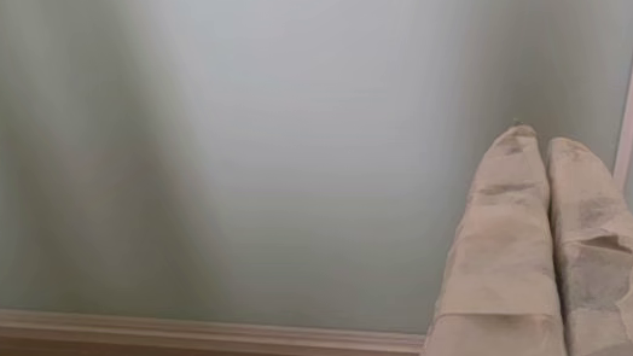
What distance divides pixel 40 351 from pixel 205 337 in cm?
19.8

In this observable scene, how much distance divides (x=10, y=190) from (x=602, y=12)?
1.886ft

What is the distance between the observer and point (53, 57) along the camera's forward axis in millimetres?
701

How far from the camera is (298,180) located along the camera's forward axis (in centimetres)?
73.0

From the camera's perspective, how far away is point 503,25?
589 millimetres

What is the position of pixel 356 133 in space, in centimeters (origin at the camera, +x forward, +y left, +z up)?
(68.2, -3.8, 3.8)

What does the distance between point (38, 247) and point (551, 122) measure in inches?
21.29

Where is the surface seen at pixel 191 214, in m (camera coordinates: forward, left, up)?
(0.788, 0.114, -0.035)

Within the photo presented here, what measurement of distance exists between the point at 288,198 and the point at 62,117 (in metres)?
0.21

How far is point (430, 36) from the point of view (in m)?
0.61

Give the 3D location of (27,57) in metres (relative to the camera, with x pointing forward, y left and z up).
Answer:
(0.707, 0.232, 0.099)

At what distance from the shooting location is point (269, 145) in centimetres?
71.0

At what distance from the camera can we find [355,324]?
848mm

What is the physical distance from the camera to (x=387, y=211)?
73.2cm

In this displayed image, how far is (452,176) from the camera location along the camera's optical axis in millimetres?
687

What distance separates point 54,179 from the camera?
793mm

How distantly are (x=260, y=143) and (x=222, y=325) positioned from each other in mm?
266

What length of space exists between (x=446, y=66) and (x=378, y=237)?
202mm
